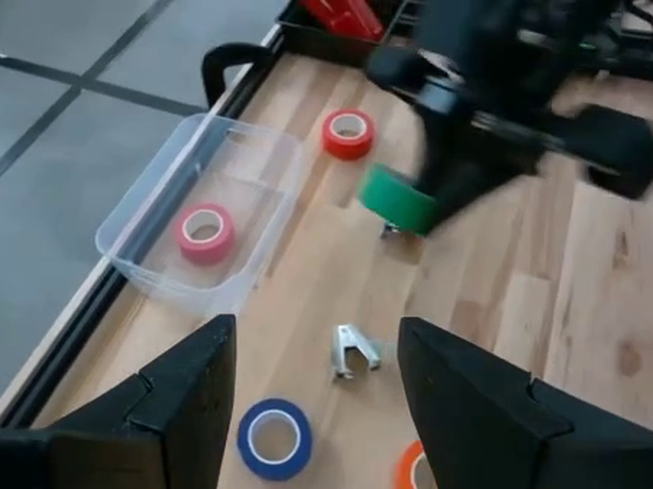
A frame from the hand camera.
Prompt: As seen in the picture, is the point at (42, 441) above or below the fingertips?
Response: Below

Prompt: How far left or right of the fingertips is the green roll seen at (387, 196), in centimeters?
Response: Right by 6.1 cm

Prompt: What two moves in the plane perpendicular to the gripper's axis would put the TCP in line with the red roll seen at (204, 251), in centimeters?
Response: Left by 8.5 cm; down by 9.6 cm

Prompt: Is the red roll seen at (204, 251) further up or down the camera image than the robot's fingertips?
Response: Up

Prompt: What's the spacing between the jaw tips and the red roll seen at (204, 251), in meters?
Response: Roughly 0.382 m

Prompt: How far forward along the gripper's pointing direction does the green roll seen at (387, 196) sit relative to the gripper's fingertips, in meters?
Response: Roughly 0.205 m

